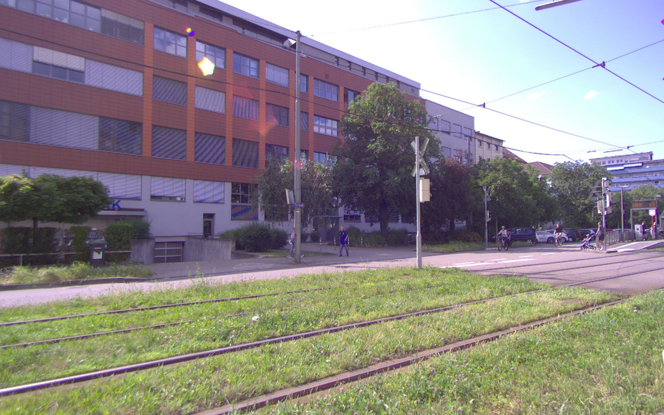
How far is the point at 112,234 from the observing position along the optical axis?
15.3 m

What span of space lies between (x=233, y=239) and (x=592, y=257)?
20793mm

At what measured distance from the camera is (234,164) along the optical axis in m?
35.0

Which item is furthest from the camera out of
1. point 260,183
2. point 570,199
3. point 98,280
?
point 570,199

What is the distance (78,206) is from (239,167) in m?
20.3

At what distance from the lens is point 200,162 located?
32993 millimetres

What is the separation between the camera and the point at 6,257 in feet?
44.0

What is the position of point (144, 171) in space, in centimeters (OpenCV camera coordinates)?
(-1578, -289, 3010)

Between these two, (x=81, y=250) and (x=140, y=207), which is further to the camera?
(x=140, y=207)

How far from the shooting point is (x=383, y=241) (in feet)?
96.5

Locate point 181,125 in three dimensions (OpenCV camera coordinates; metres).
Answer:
(-13.52, -7.10, 32.05)

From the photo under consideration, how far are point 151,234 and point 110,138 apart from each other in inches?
320

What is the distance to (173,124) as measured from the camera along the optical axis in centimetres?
3169

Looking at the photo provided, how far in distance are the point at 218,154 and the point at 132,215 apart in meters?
10.8

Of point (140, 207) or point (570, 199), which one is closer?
point (140, 207)

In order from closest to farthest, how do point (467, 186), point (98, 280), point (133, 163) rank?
point (98, 280), point (133, 163), point (467, 186)

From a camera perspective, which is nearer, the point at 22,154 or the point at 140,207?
the point at 22,154

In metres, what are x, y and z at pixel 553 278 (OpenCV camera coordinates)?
(5.93, 1.81, 9.32)

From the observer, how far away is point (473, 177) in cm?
3736

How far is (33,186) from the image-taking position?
1363 centimetres

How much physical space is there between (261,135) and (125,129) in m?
12.2

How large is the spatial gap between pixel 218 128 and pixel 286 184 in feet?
58.5

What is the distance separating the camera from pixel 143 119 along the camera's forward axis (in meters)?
30.1
